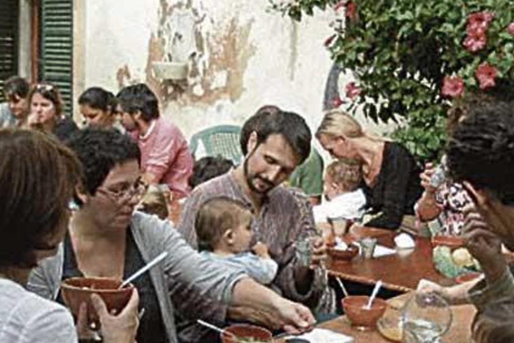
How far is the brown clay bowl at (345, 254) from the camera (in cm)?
395.7
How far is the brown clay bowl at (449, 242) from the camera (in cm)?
410.2
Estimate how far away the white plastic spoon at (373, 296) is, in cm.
284.0
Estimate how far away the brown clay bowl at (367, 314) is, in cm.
279.4
